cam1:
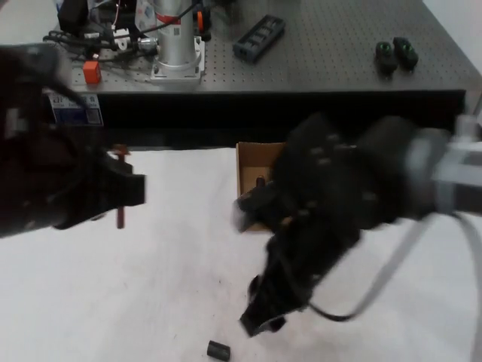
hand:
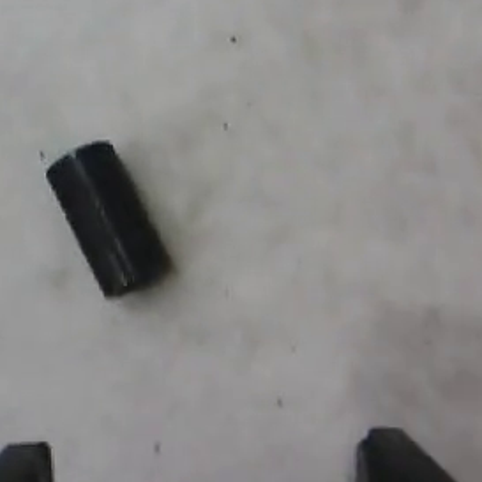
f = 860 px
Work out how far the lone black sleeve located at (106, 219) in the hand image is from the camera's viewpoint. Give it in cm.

~21.9 centimeters

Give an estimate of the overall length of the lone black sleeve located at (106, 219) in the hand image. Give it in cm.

~4.0 centimeters

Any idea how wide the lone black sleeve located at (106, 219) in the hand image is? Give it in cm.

~1.9 centimeters

